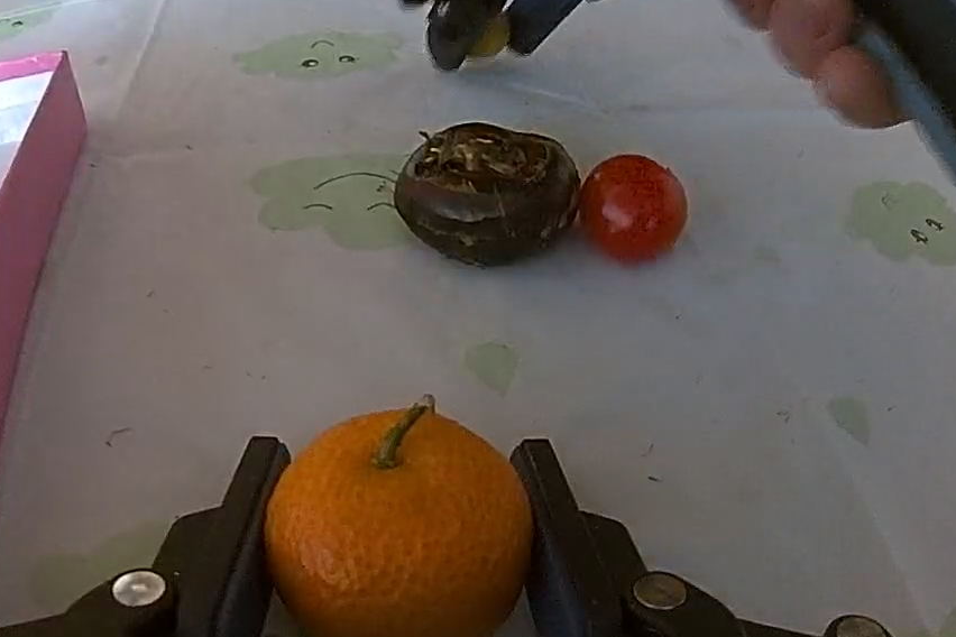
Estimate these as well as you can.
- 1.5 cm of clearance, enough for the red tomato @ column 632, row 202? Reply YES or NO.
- NO
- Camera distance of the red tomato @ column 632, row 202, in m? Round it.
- Depth: 0.16 m.
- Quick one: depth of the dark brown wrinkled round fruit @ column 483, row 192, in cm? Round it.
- I'd estimate 16 cm.
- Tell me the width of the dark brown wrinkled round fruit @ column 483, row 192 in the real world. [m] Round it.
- I'd estimate 0.04 m.
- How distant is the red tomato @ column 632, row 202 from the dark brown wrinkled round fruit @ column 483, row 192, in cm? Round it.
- approx 4 cm
